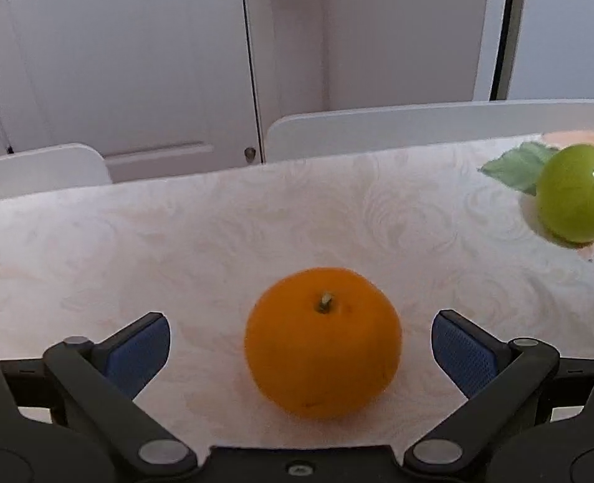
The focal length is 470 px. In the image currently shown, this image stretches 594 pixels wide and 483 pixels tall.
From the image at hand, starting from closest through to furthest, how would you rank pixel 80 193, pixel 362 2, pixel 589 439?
pixel 589 439
pixel 80 193
pixel 362 2

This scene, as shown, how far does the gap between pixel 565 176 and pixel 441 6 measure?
0.25 m

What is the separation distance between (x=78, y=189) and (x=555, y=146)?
1.092 feet

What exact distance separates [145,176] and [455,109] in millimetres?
1200

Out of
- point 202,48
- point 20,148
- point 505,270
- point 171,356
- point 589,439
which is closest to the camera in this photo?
point 589,439

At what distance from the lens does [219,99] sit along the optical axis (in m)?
1.19

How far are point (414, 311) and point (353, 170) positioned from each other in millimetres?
108

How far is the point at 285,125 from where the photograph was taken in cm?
27.6

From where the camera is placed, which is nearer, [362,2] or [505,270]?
[505,270]

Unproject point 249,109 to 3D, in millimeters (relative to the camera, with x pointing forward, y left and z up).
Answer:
(1216, 129, 355)

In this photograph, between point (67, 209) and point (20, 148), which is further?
point (20, 148)

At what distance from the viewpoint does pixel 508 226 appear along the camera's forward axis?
251 millimetres

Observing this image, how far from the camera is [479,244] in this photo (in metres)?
0.24

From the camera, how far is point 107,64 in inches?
41.85

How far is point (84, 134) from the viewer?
120.2 cm

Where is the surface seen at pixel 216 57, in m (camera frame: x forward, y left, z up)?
(1.094, 0.204, 0.462)

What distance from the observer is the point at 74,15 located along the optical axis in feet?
3.12

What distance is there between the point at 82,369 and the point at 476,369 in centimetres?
9.3

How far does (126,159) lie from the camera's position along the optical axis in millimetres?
1281

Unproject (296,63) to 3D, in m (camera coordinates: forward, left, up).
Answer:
(1.136, 0.002, 0.456)

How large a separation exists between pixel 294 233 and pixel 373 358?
11.1cm

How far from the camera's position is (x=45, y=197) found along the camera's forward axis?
283mm

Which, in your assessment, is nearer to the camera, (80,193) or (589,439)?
(589,439)
